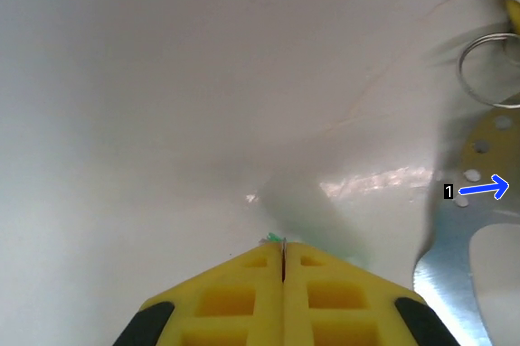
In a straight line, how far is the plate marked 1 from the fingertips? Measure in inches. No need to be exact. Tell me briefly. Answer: approx 3 inches
